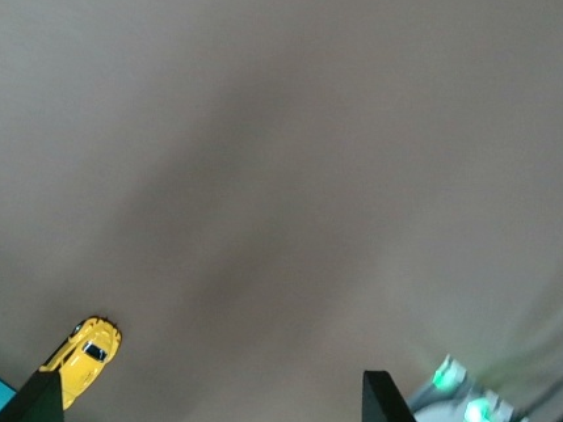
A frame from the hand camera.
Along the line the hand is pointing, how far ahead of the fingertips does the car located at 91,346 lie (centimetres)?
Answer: 32.3 centimetres
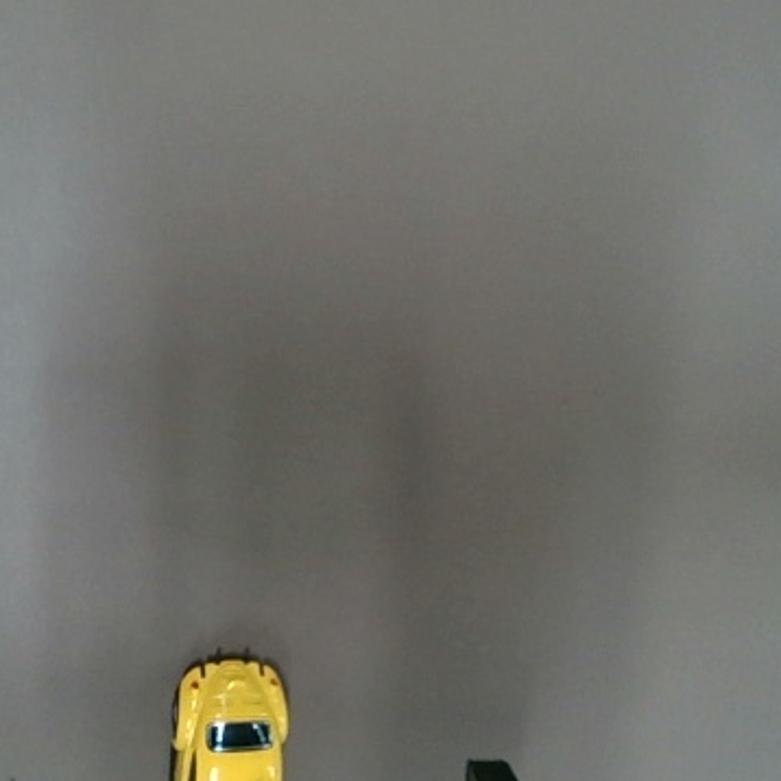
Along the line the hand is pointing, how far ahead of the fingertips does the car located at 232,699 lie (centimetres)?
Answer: 16.4 centimetres
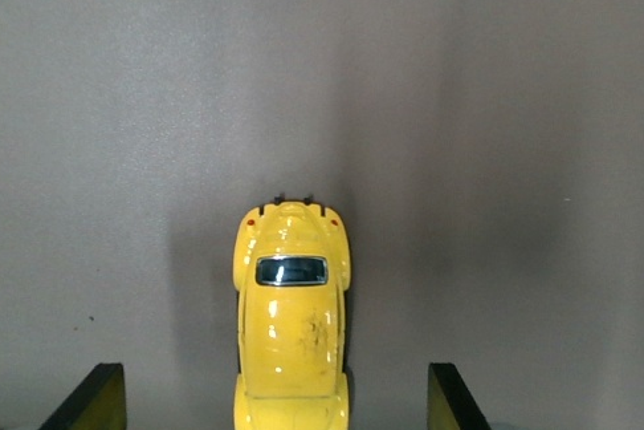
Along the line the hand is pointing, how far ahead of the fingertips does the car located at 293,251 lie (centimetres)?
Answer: 2.8 centimetres
